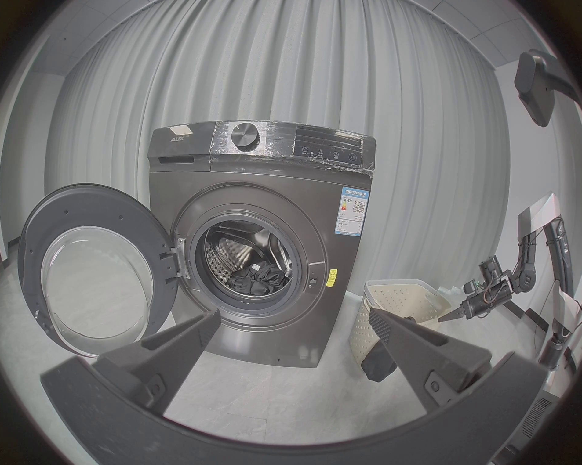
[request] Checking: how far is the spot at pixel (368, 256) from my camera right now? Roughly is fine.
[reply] 99cm
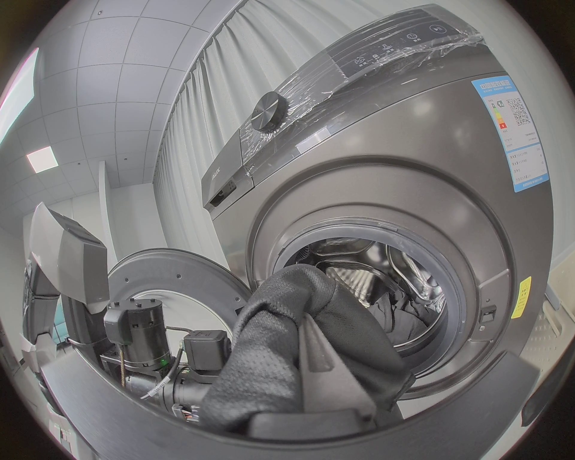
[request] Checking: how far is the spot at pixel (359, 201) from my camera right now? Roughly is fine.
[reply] 17cm
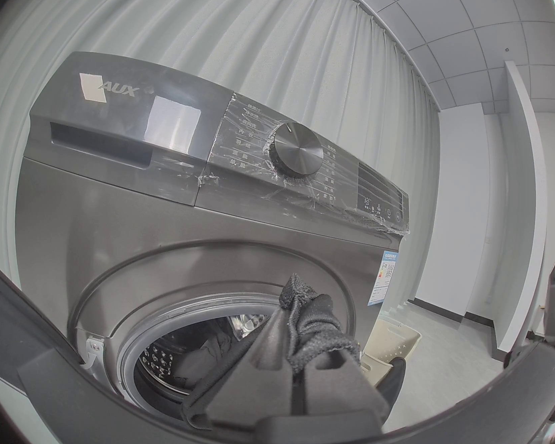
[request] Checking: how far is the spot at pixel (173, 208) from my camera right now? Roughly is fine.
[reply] 14cm
